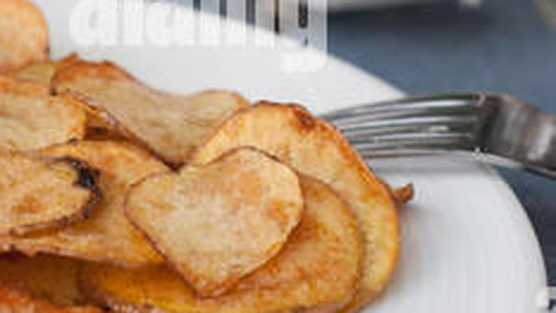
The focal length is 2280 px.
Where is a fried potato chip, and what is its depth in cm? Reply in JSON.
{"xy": [258, 295], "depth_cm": 48.7}
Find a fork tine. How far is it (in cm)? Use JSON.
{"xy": [411, 106], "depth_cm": 55.8}
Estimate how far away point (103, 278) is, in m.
0.499
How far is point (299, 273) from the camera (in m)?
0.492
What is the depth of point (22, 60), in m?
0.579
